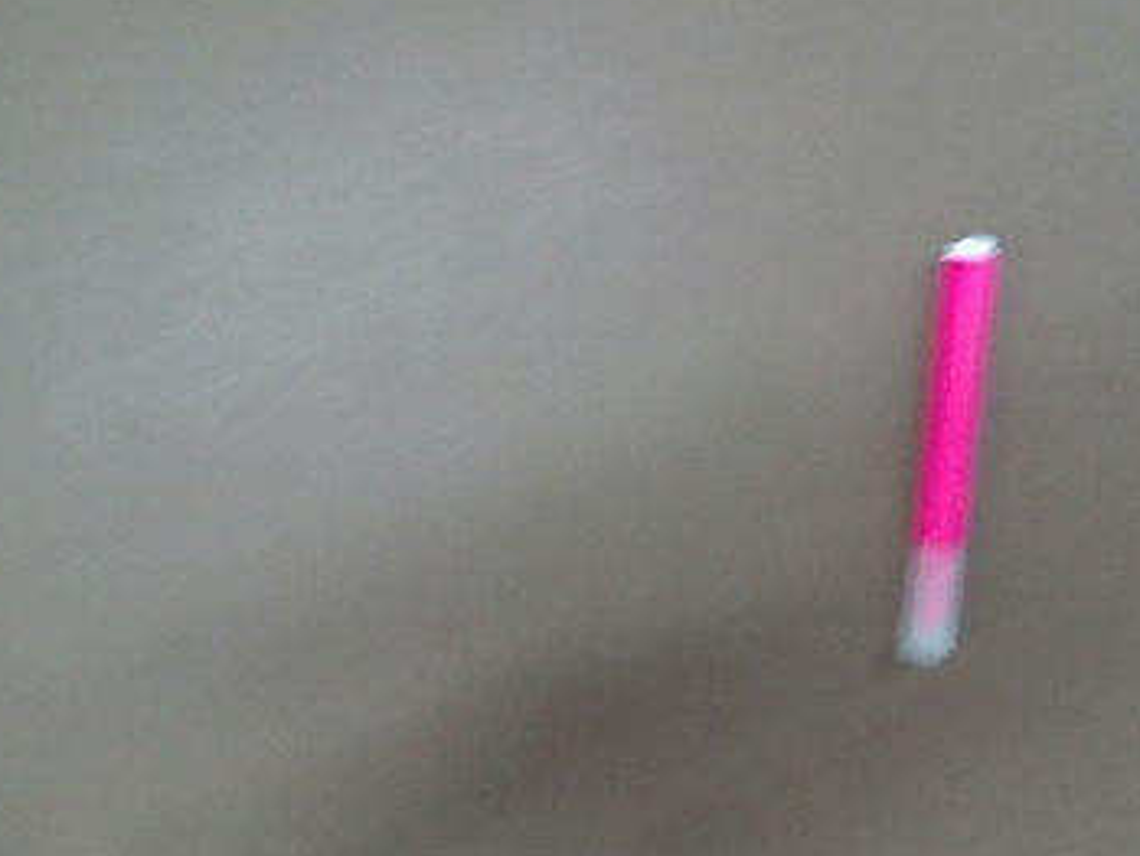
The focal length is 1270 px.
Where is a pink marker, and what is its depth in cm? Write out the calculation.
Position in the image: (968, 272)
Endpoints: (927, 663), (971, 240)
Apparent span = √((971 - 927)² + (663 - 240)²) = 425 px
Actual span ≈ 13.6 cm
Distance from the camera = focal length · actual span / apparent span = 1270 · 13.6 / 425 = 40.6 cm
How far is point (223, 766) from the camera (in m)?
0.384
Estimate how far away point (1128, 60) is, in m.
0.403
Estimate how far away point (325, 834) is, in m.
0.390
